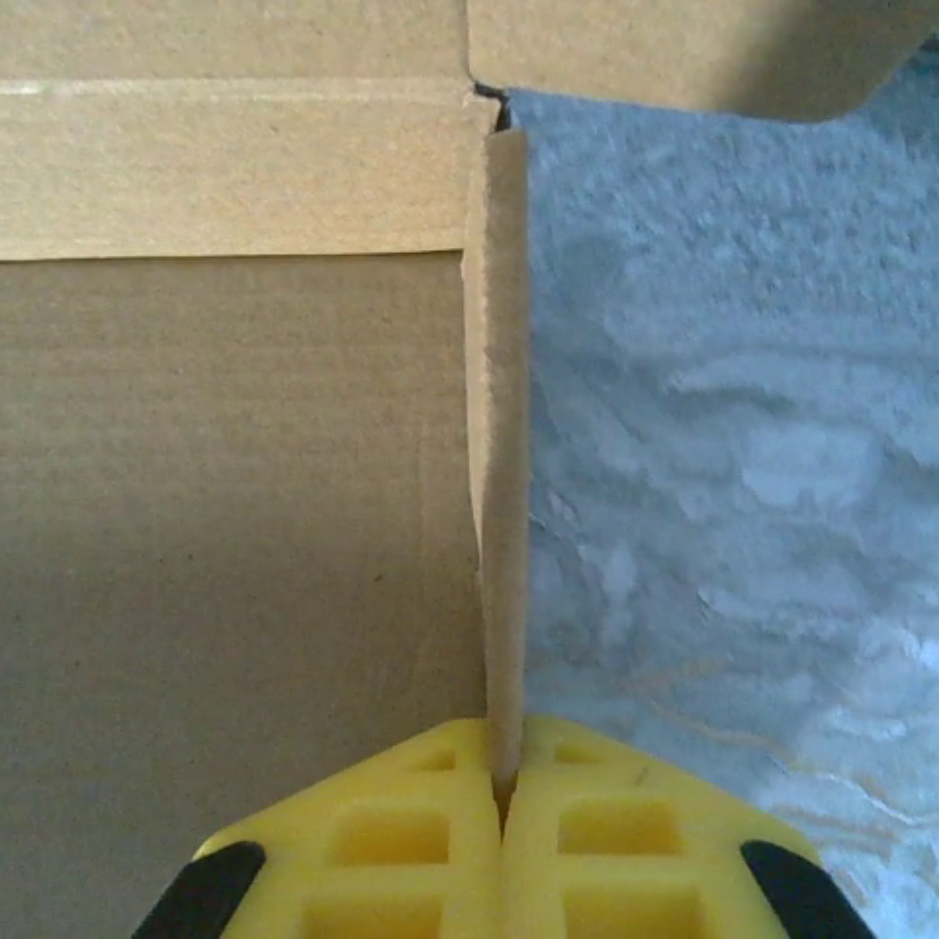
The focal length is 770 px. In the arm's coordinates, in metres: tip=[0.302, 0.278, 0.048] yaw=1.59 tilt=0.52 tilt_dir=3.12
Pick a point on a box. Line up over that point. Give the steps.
Box: pixel (198, 284)
Spot straight below the gripper: (498, 712)
Offset right in the picture ≈ -0.046 m
Offset up in the picture ≈ 0.067 m
Picture right, in the arm's axes = (cos(yaw), sin(yaw)) = (cos(1.59), sin(1.59)) = (-0.019, 1.000)
Picture up, in the arm's axes = (-sin(yaw), cos(yaw)) = (-1.000, -0.019)
Move = offset right · picture right + offset up · picture up = -0.046 · (-0.019, 1.000) + 0.067 · (-1.000, -0.019) = (-0.066, -0.047) m
Target = tip + move = (0.302, 0.278) + (-0.066, -0.047) = (0.236, 0.231) m
Length of the move = √((-0.066)² + (-0.047)²) = 0.081 m
Lined up before the move (within 0.02 m)? 0.081 ≥ 0.02, so no
